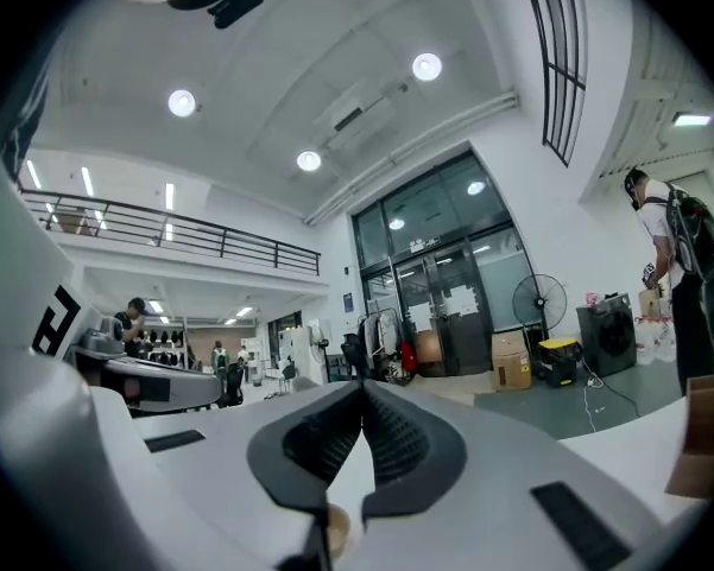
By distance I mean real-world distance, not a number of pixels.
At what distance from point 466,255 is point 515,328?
65.27 inches

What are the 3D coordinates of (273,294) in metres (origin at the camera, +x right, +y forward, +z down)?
(-2.226, 4.609, 0.242)

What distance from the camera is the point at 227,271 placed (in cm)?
326.9

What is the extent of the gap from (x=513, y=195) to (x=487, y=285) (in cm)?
180.9

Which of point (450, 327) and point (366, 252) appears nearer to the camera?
point (450, 327)

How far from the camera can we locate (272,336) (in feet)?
23.50

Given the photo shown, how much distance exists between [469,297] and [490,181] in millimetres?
2607

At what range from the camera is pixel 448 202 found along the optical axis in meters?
3.70

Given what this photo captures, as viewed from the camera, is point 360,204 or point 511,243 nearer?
point 511,243

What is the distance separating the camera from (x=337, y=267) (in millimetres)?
5226

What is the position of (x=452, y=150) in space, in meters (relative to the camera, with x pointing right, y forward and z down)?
(2.200, 3.414, -3.242)

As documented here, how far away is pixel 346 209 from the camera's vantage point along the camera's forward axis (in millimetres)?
5319

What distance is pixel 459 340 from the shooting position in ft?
10.30

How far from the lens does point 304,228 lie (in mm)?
5793

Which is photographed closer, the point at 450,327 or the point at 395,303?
the point at 450,327

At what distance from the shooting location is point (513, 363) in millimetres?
1788

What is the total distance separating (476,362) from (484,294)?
1.30 metres
